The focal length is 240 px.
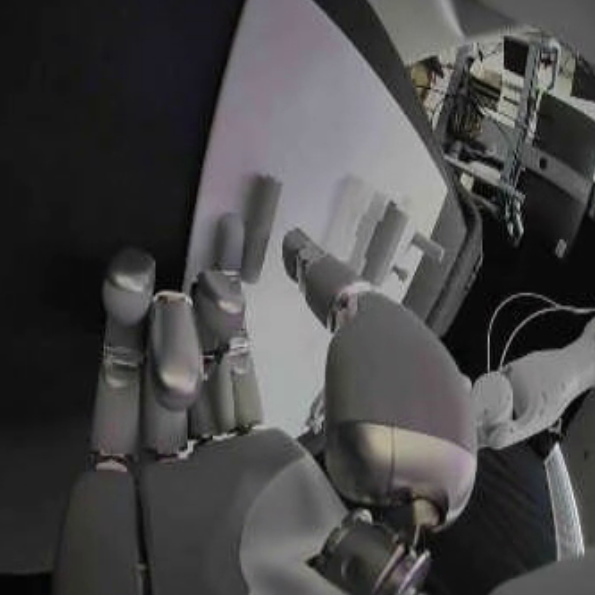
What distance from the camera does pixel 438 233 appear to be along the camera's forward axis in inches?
16.14

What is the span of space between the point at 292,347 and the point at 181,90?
0.19m

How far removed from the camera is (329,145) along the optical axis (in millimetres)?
146

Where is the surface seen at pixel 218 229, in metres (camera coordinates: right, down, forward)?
(-0.042, -0.030, 0.122)

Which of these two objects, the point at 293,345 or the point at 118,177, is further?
the point at 293,345

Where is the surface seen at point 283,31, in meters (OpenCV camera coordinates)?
(-0.003, -0.107, 0.091)

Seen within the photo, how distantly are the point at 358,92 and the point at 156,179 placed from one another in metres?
0.14

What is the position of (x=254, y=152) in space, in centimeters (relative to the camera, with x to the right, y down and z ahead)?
(-2.1, -6.1, 11.5)

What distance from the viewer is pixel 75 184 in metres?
0.07

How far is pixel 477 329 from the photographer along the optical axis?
227.7cm

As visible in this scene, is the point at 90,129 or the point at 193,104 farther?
the point at 193,104

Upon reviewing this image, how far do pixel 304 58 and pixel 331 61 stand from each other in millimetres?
21

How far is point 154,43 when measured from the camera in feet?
0.22

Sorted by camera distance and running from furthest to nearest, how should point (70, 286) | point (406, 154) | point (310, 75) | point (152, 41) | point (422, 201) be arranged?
point (422, 201), point (406, 154), point (310, 75), point (70, 286), point (152, 41)

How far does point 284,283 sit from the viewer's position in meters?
0.18

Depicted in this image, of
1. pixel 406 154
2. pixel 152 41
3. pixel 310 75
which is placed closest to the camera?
pixel 152 41

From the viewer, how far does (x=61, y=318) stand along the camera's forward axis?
8.7 centimetres

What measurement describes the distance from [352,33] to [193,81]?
0.345ft

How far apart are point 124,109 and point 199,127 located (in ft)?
0.12

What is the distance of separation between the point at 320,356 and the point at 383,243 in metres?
0.13

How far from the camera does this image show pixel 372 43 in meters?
0.13

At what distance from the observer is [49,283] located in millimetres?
77
